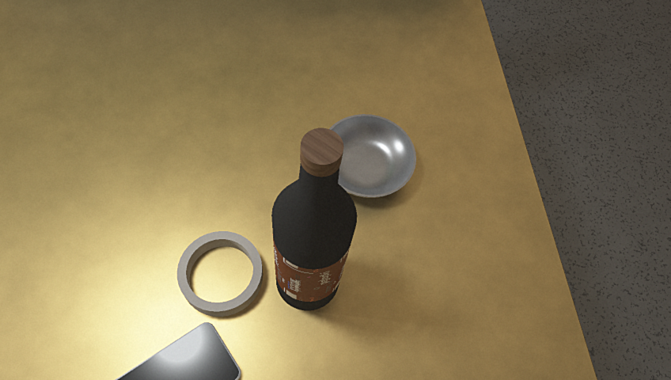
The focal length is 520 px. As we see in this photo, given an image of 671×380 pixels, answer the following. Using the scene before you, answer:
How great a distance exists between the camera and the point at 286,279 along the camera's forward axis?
52.5cm

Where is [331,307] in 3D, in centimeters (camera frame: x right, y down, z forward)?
(-0.5, 13.9, 61.0)

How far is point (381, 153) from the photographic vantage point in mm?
710

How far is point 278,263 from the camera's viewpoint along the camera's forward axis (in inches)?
20.20

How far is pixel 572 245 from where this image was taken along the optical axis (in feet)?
5.368

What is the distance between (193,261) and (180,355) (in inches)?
4.28

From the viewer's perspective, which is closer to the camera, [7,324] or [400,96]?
[7,324]

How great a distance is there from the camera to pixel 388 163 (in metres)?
0.704

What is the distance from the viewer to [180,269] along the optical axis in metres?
0.592

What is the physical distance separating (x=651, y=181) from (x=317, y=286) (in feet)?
5.482

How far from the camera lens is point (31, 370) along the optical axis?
553 mm

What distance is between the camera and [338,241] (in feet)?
1.446

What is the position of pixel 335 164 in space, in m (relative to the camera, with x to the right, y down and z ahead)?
(0.000, -0.018, 0.358)

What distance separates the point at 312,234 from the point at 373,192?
0.842ft

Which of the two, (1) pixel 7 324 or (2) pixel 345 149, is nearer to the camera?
(1) pixel 7 324

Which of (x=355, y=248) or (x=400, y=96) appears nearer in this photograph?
(x=355, y=248)

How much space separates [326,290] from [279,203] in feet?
0.479
